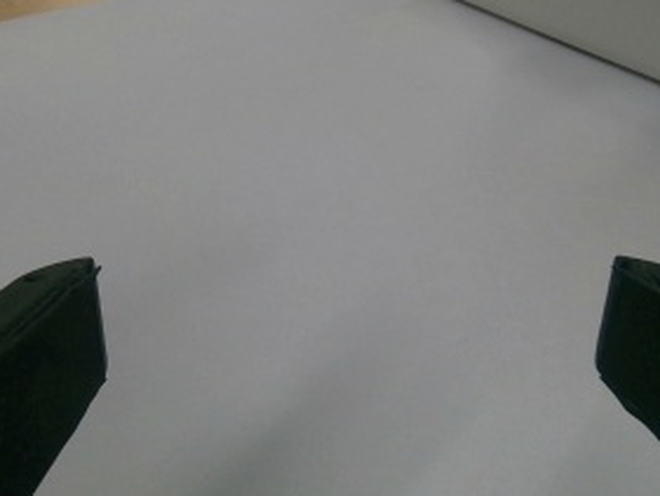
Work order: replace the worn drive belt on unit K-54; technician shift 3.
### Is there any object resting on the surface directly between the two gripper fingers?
No, nothing is there

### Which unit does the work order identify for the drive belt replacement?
K-54

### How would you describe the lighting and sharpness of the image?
The lighting is dim and the image is somewhat soft and grainy.

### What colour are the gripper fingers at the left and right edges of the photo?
Very dark, nearly black

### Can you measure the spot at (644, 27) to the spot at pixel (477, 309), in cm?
27

